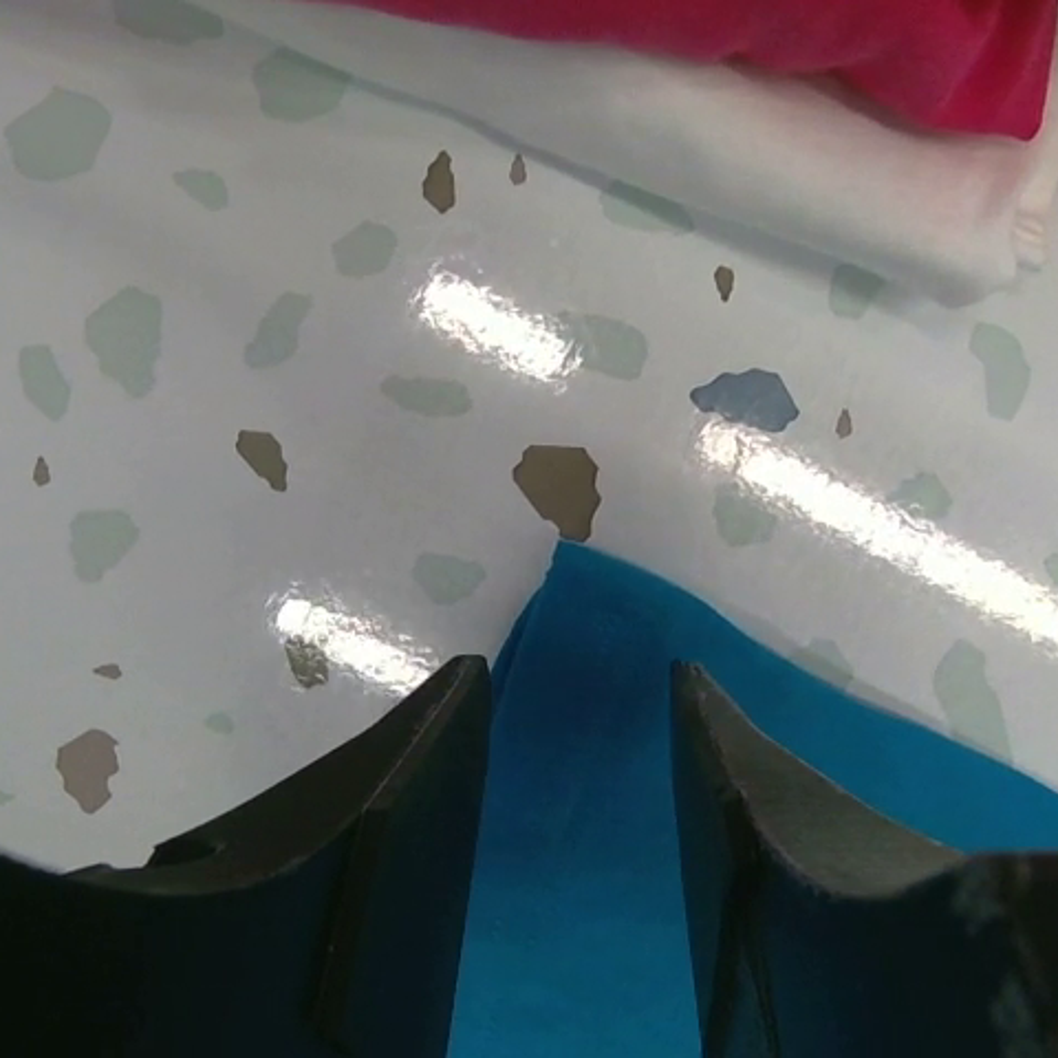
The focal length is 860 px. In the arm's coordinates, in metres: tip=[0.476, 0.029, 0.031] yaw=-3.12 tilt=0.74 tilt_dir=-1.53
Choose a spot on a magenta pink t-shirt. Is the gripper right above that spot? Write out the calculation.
Magenta pink t-shirt: at (951, 65)
Going straight down, the gripper lands at: (582, 654)
Error right in the picture ~ 0.051 m
Error up in the picture ~ 0.091 m
Picture right, in the arm's axes = (cos(yaw), sin(yaw)) = (cos(-3.12), sin(-3.12)) = (-1.000, -0.022)
Picture up, in the arm's axes = (-sin(yaw), cos(yaw)) = (0.022, -1.000)
Move = error right * picture right + error up * picture up = 0.051 * (-1.000, -0.022) + 0.091 * (0.022, -1.000) = (-0.049, -0.092) m
Goal = tip + move = (0.476, 0.029) + (-0.049, -0.092) = (0.427, -0.063) m
Distance to move = sqrt((-0.049)**2 + (-0.092)**2) = 0.104 m
Lined up (within 0.02 m)? 0.104 >= 0.02, so no
